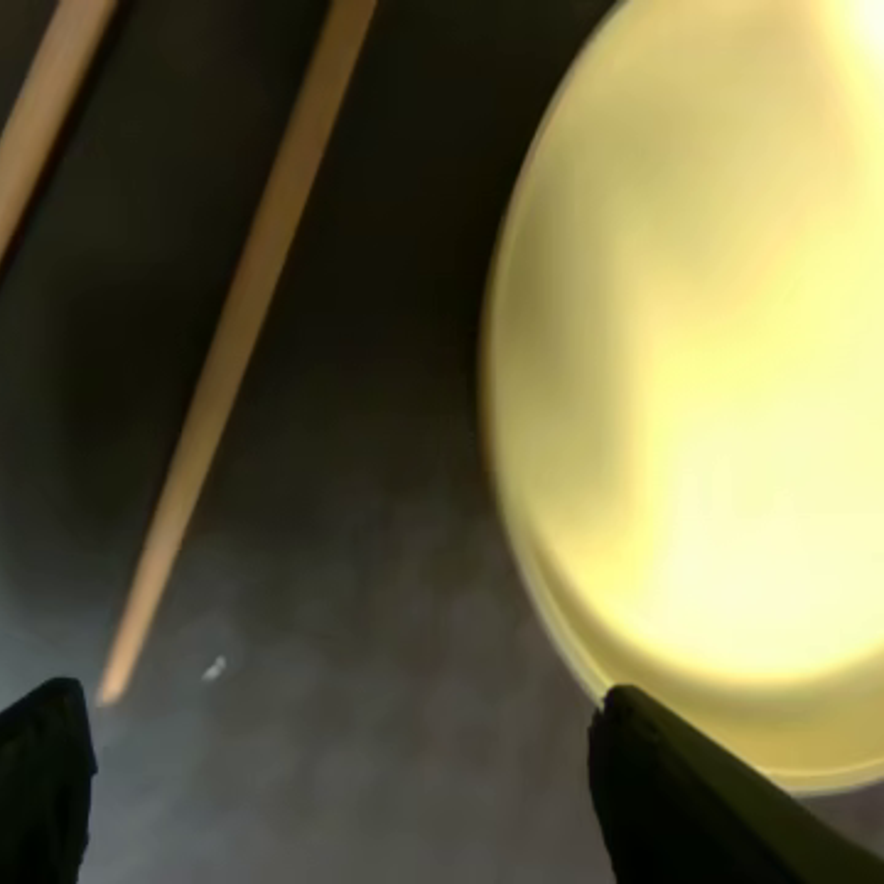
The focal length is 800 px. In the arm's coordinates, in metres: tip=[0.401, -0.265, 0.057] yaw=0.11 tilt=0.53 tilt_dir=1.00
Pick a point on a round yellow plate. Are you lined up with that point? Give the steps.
Round yellow plate: pixel (806, 367)
Spot straight below the gripper: (229, 605)
Offset right in the picture ≈ 0.135 m
Offset up in the picture ≈ 0.048 m
Picture right, in the arm's axes = (cos(yaw), sin(yaw)) = (cos(0.11), sin(0.11)) = (0.994, 0.110)
Picture up, in the arm's axes = (-sin(yaw), cos(yaw)) = (-0.110, 0.994)
Move = offset right × picture right + offset up × picture up = 0.135 × (0.994, 0.110) + 0.048 × (-0.110, 0.994) = (0.129, 0.063) m
Target = tip + move = (0.401, -0.265) + (0.129, 0.063) = (0.530, -0.202) m
Length of the move = √(0.129² + 0.063²) = 0.144 m
Lined up (within 0.02 m)? 0.144 ≥ 0.02, so no
